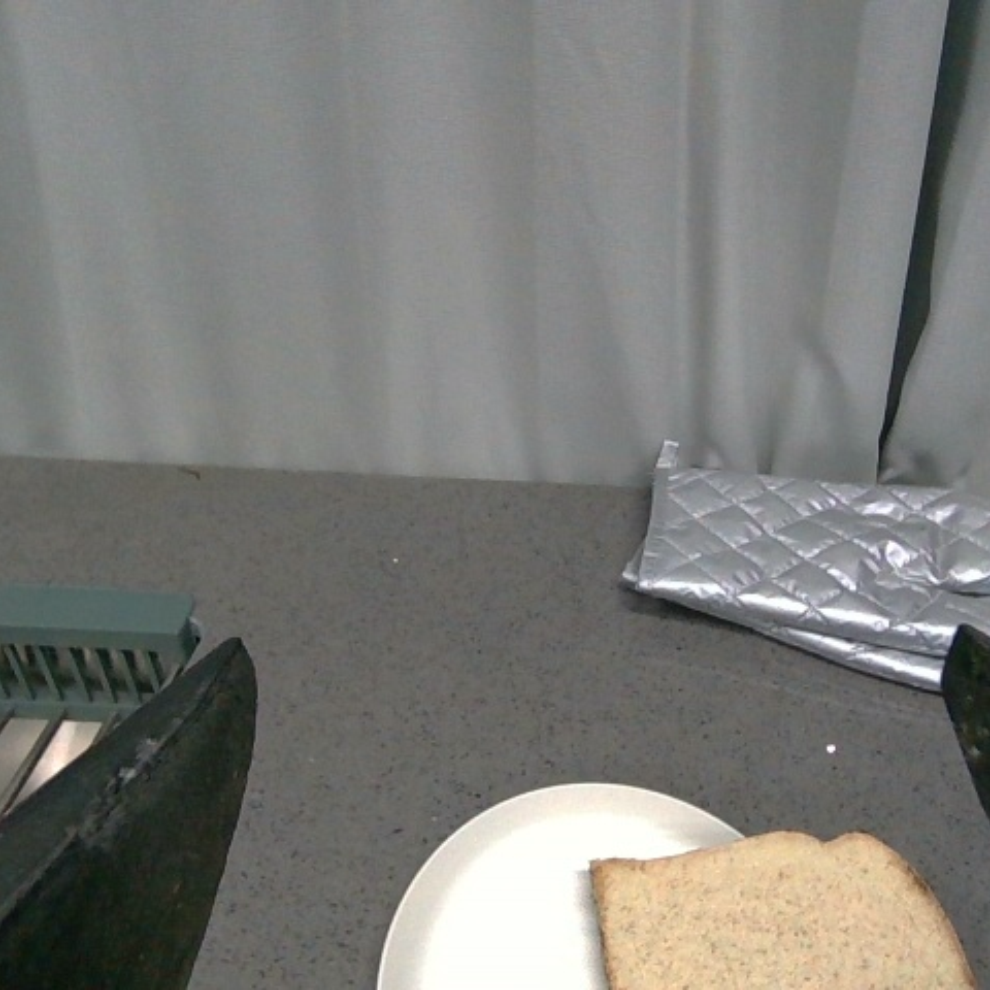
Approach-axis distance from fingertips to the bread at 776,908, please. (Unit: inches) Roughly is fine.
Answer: 5 inches
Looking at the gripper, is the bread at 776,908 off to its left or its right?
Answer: right
